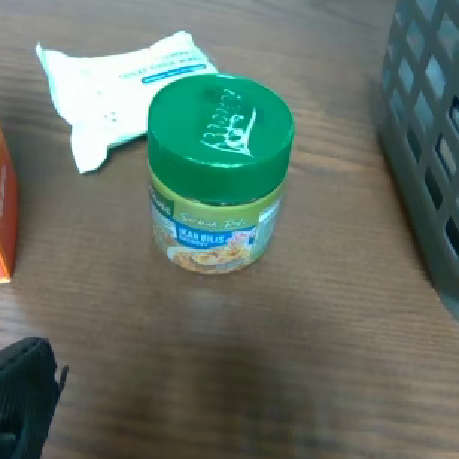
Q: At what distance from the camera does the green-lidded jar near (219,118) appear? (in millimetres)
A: about 215 millimetres
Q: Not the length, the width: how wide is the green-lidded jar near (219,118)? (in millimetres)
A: about 60 millimetres
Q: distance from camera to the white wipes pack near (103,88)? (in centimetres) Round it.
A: about 29 centimetres
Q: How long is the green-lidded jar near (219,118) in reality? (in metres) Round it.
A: about 0.10 metres
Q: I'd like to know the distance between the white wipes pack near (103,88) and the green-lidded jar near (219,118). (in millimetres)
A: about 113 millimetres
